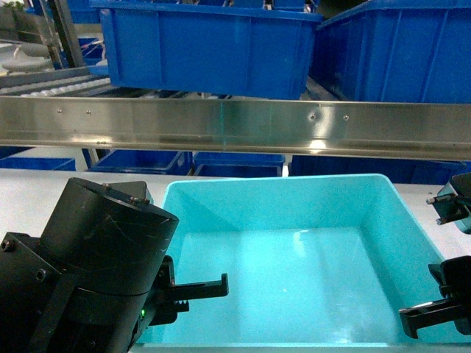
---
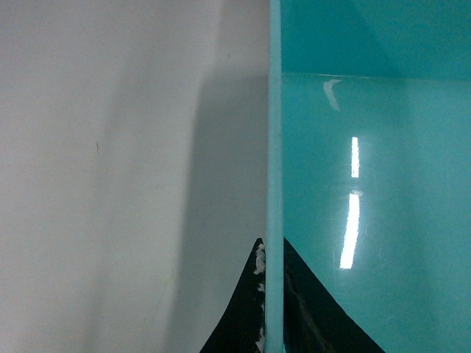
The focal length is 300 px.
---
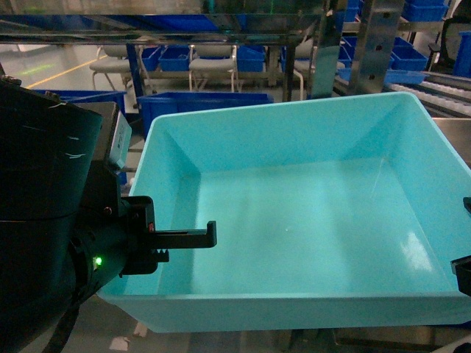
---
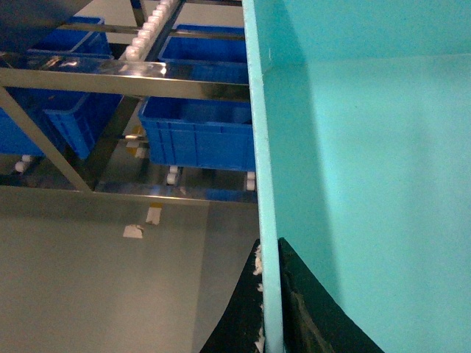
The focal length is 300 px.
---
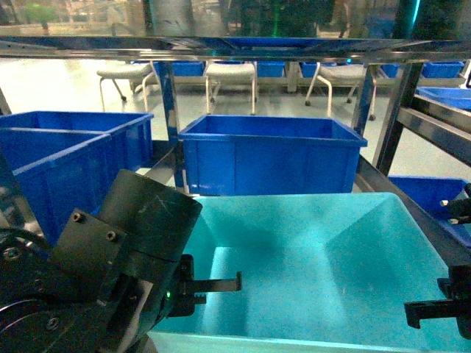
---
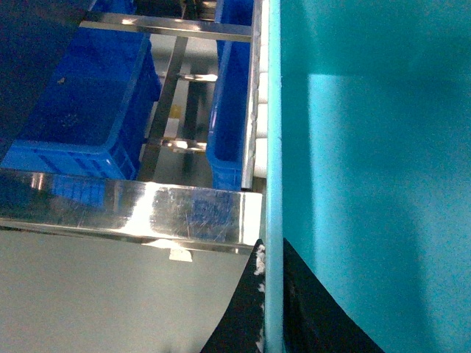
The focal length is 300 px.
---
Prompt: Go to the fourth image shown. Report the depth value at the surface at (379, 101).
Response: 0.191m

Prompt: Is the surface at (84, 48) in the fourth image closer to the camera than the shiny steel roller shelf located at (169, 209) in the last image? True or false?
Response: False

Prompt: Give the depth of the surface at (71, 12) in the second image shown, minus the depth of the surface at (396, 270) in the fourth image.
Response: 0.075m

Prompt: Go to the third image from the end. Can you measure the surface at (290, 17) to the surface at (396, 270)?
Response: 0.156m

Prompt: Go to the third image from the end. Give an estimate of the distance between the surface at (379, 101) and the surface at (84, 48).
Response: 0.960m

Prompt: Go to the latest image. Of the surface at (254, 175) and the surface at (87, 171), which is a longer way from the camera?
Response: The surface at (87, 171)

